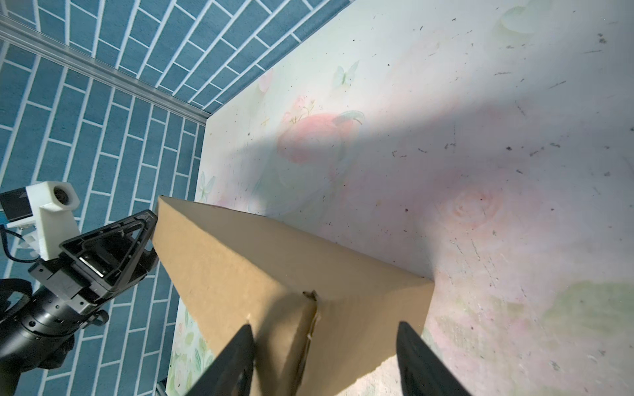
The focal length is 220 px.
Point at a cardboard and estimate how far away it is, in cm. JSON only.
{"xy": [247, 268], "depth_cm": 11.2}
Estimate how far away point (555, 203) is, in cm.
16.3
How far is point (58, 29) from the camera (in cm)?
46.4
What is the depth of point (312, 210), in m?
0.325
